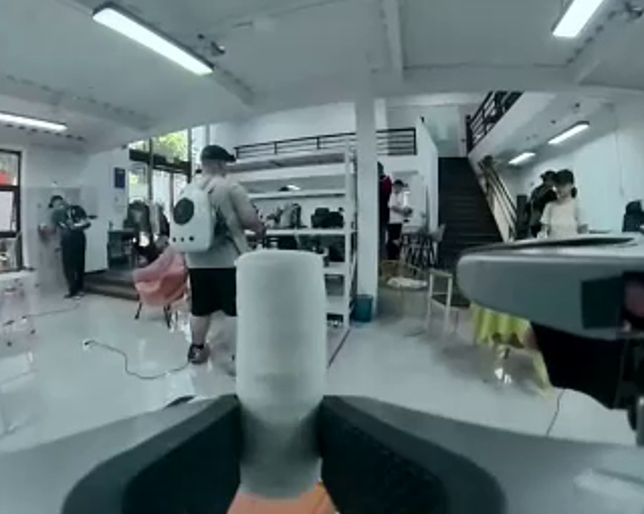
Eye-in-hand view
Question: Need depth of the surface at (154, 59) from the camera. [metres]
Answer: 2.493 metres

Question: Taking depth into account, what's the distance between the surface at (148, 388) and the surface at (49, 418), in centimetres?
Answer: 68.3 centimetres

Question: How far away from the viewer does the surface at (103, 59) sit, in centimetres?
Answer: 226.1 centimetres

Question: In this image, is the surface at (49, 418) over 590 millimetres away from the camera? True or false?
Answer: true

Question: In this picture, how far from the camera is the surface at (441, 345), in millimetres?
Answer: 2728 millimetres

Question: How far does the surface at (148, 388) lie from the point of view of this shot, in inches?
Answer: 71.0 inches

